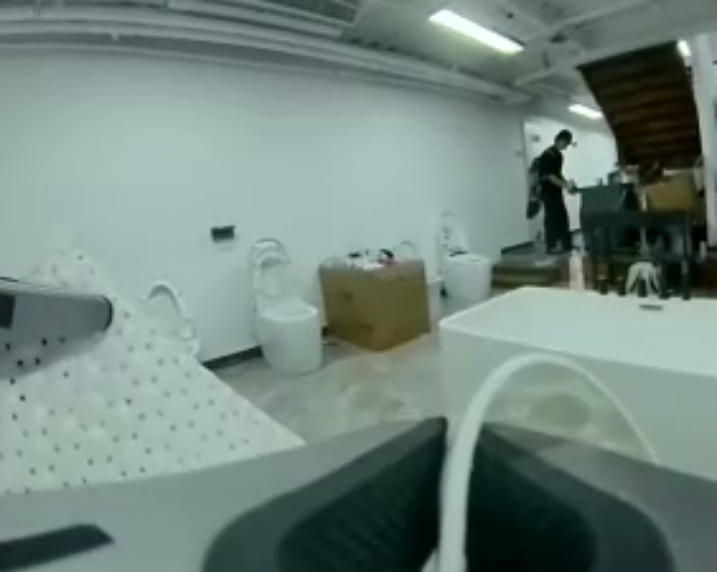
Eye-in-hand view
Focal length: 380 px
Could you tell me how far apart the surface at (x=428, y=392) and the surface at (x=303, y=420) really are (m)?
0.755m.

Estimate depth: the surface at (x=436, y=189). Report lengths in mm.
4447mm.

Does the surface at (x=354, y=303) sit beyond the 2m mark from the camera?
Yes.

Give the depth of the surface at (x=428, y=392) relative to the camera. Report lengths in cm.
233.1cm.

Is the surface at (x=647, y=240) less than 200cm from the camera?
No.

